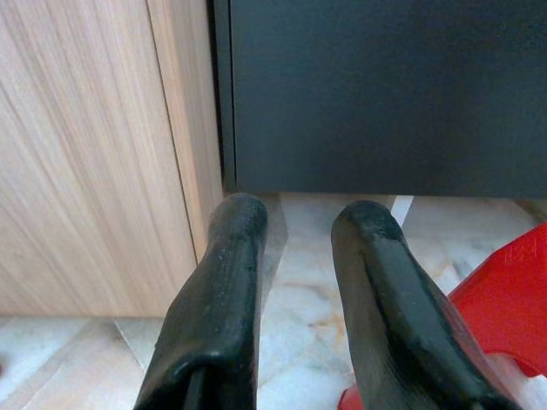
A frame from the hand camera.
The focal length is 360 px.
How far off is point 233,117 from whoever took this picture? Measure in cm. 51.4
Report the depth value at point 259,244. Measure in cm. 8.8
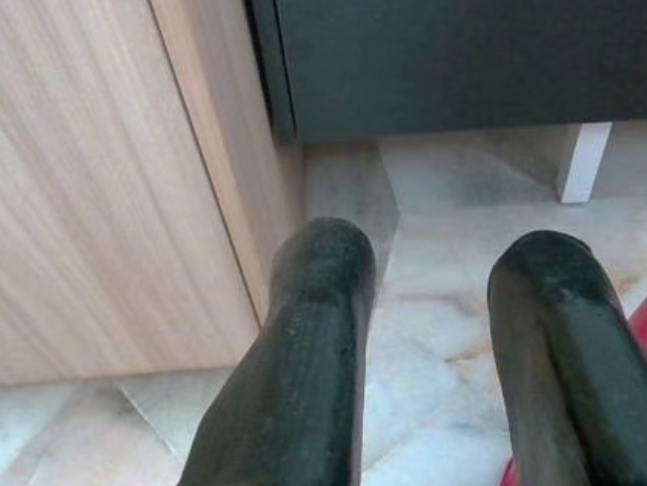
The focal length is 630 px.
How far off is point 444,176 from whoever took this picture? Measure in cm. 90.3
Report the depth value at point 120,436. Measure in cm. 69.3
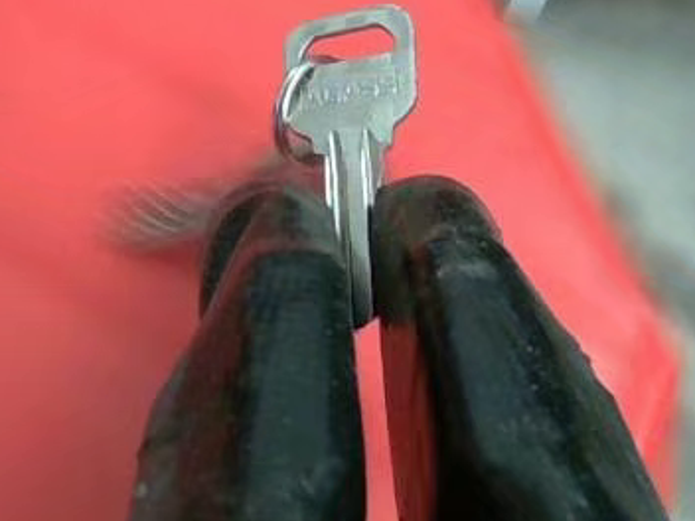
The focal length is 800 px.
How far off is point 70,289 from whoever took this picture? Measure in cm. 12.6
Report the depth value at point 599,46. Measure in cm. 84.6
